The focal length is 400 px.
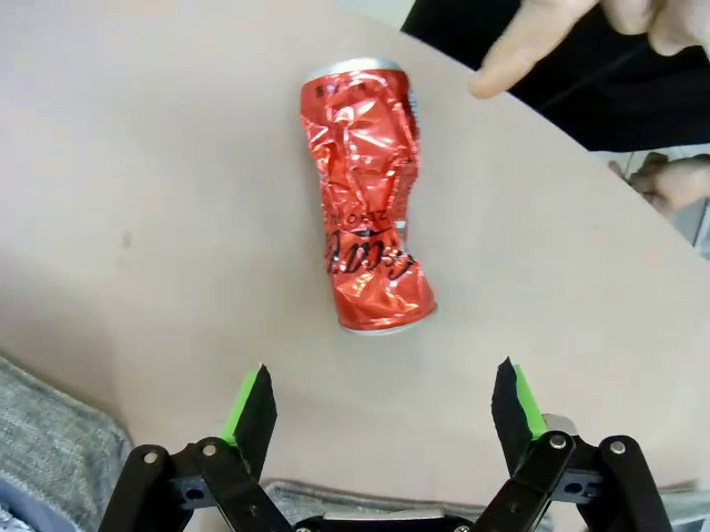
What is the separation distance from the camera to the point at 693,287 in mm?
303

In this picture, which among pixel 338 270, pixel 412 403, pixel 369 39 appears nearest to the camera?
pixel 338 270

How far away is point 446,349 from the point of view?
0.247 meters

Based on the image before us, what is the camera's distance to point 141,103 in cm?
18.6

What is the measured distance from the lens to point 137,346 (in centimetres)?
20.6

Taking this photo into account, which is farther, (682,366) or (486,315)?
(682,366)

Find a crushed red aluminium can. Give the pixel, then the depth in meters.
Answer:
[367,200], 0.182 meters

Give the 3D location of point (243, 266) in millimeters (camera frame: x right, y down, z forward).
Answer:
(-64, -3, 213)

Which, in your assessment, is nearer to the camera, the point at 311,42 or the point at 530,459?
the point at 530,459

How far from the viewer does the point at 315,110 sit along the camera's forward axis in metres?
0.171

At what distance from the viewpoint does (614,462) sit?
0.259 ft

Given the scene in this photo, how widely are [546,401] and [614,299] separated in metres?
0.097

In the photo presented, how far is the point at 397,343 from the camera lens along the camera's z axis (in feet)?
0.785

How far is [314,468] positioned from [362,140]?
0.201 meters

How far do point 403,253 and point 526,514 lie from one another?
0.132 metres

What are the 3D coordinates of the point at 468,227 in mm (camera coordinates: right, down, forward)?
(66, -27, 238)

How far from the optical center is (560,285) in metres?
0.260

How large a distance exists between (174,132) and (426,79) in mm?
147
